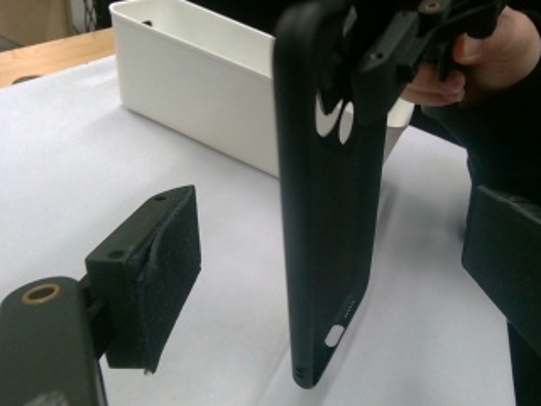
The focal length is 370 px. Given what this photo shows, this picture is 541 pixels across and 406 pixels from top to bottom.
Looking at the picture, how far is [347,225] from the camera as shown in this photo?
159 mm

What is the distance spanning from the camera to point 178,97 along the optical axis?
1.109 feet

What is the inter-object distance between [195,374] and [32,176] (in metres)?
0.20

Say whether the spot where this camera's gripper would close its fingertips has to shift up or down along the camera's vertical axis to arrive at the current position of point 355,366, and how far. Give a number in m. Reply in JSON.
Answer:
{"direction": "down", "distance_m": 0.096}

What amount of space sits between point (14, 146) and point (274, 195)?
215 mm

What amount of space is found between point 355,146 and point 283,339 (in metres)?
0.14

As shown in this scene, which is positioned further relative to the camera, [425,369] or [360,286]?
[425,369]

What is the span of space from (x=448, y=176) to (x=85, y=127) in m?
0.39

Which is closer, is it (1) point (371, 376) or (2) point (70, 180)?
(1) point (371, 376)

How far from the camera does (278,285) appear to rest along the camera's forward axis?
0.26 m

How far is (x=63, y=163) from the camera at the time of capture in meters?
0.30

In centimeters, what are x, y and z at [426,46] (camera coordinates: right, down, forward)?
(5.8, -5.8, 13.3)

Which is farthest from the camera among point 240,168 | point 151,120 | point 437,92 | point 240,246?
point 151,120

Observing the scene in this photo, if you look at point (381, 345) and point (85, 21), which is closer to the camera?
point (381, 345)

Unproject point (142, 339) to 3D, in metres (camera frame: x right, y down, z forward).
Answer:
(-0.024, 0.026, 0.070)

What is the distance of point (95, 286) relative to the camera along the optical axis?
6.8cm

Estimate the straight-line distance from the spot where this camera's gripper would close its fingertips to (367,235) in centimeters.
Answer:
8.2

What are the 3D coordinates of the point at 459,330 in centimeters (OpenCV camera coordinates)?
(14.0, 9.5, 26.3)

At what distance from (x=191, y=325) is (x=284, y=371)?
62 mm

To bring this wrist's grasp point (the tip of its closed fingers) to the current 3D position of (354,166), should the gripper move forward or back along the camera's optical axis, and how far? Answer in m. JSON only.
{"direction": "forward", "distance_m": 0.036}

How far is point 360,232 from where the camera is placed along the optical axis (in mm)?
175

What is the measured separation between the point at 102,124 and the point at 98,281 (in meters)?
0.32

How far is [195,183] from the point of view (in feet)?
1.05

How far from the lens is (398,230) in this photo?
331 mm

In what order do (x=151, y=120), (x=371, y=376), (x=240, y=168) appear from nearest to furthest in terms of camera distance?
1. (x=371, y=376)
2. (x=240, y=168)
3. (x=151, y=120)

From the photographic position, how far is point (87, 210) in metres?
0.27

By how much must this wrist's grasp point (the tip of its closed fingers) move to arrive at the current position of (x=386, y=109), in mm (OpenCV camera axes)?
(24, -40, 19)
